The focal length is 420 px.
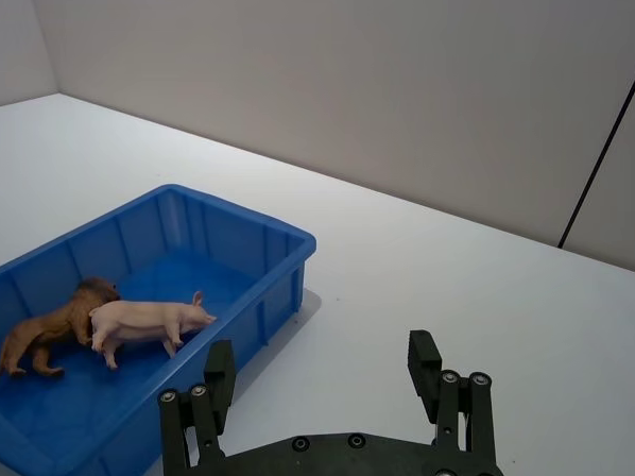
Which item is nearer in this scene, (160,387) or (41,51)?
(160,387)

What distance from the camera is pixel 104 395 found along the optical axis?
29.8 centimetres

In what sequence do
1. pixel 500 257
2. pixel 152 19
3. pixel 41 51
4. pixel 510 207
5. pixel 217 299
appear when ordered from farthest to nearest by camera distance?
pixel 41 51 > pixel 152 19 > pixel 510 207 > pixel 500 257 > pixel 217 299

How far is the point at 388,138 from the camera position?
1.748 ft

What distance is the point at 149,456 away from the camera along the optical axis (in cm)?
25.1

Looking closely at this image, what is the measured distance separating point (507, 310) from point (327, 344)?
0.175m

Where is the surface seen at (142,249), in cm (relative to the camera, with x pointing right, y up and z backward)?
(-16.9, -1.1, -40.0)

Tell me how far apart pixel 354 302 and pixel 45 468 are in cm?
26.5

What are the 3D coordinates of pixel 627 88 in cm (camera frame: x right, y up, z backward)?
(28.3, 13.6, -38.6)

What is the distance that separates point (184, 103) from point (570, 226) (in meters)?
0.584

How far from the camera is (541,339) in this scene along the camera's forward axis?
1.195 ft

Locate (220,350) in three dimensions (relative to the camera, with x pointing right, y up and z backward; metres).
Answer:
(-0.039, -0.044, -0.164)

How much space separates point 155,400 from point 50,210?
37.1 centimetres

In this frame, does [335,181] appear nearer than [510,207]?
No

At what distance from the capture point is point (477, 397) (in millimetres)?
144

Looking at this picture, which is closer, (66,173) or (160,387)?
(160,387)

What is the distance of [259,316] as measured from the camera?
316mm

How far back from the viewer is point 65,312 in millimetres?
315

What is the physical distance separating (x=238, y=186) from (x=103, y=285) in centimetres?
25.8

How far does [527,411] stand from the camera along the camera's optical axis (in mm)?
306

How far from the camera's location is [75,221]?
0.477 metres

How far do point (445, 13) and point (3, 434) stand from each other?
0.495 metres

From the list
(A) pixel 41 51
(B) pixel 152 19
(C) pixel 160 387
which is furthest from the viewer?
(A) pixel 41 51
